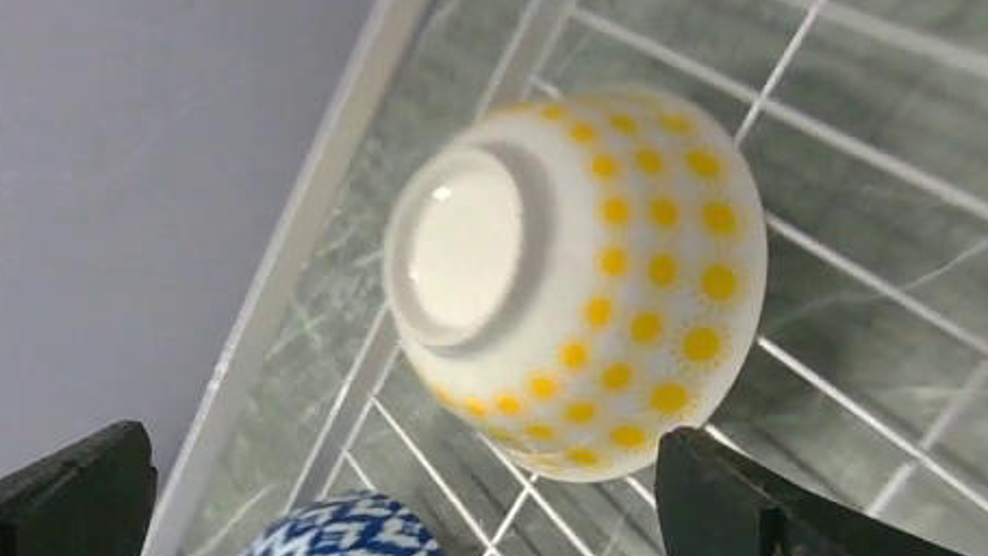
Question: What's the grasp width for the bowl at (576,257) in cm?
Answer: 10.0

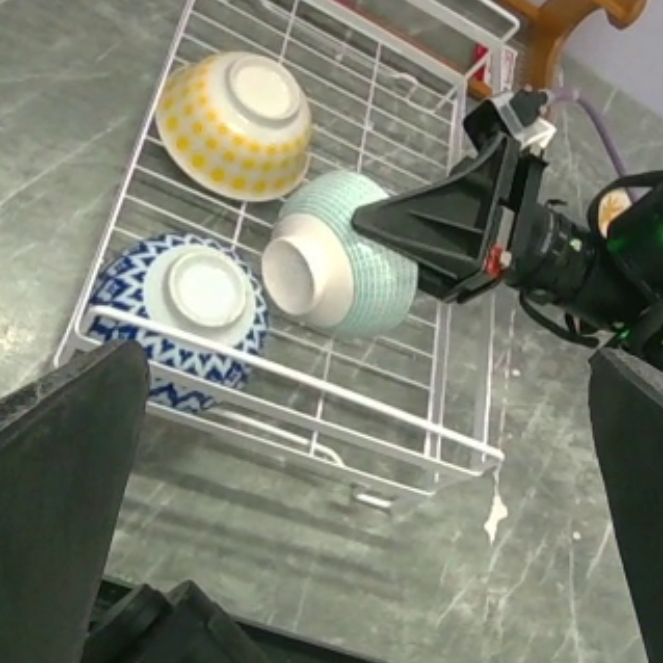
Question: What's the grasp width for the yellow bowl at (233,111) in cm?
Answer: 10.8

